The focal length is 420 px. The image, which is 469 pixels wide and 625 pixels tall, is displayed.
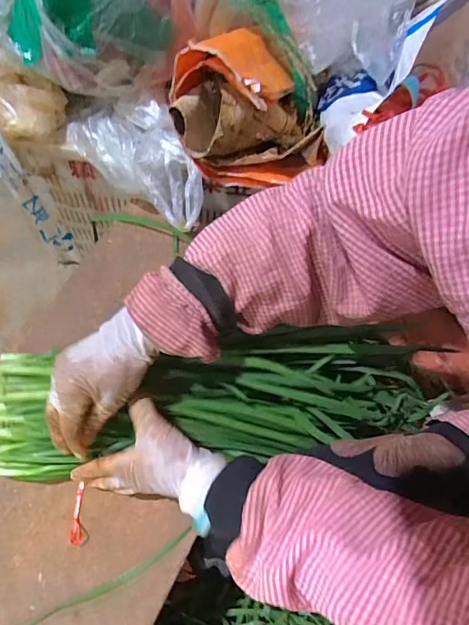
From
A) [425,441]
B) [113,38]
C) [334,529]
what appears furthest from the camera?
[113,38]

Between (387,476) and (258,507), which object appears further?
(387,476)

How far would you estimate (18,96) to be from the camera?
0.545 meters

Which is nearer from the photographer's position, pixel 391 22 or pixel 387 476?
pixel 387 476

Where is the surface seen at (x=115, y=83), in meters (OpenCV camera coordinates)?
(-0.147, -0.265, 0.522)

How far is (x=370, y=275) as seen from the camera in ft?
1.139

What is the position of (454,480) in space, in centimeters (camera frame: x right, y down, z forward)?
(16.8, 13.5, 33.7)

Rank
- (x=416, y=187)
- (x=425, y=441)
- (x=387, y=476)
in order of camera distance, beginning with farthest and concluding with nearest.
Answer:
(x=425, y=441)
(x=387, y=476)
(x=416, y=187)

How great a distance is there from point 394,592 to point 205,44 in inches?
18.59

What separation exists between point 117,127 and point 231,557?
0.497 m

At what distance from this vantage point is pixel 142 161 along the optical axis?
0.584 metres

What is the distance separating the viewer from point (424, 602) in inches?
8.68

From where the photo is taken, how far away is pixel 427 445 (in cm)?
36.5

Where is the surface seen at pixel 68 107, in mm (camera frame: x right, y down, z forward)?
(-244, -288, 619)

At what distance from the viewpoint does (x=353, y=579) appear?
23.8cm

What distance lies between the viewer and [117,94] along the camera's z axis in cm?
54.4

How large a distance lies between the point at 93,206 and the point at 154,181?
0.183 meters

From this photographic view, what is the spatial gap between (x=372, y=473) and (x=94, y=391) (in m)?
0.232

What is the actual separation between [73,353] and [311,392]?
239 mm

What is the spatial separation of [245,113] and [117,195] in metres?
0.283

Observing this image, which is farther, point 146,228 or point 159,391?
point 146,228

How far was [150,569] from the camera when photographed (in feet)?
1.240

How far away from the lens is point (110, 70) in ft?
1.657
